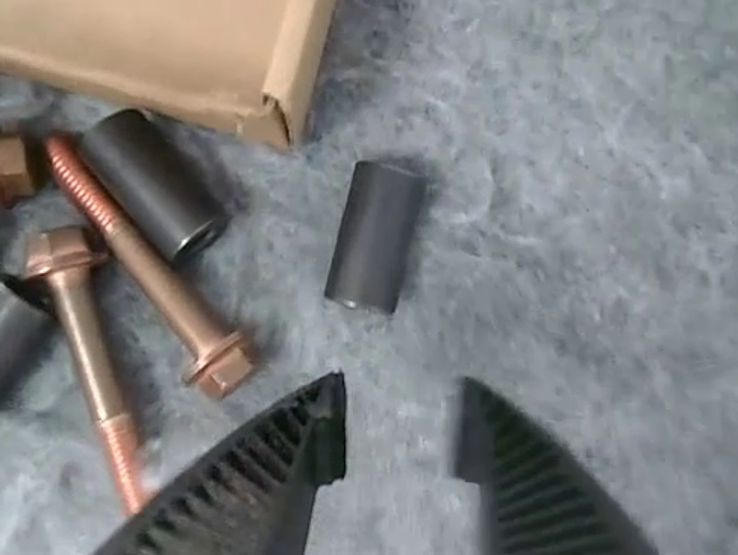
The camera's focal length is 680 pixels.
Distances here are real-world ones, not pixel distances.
(1) Compute the norm of the vector from the point at (x=369, y=301) to the point at (x=173, y=176). Answer in a sentence.
Solution: My estimate is 55 mm.
(2) Between the point at (x=400, y=351) and the point at (x=720, y=237), what's the distance? Answer in a sentence.
Solution: They're about 88 mm apart.
(3) So how far away from us is the point at (x=173, y=176) in this picture? Tell me briefly.
Solution: Roughly 165 mm from the viewpoint.
(4) How far from the camera would you say the point at (x=720, y=416) is? Answer in a sentence.
Solution: It's roughly 172 mm from the lens.
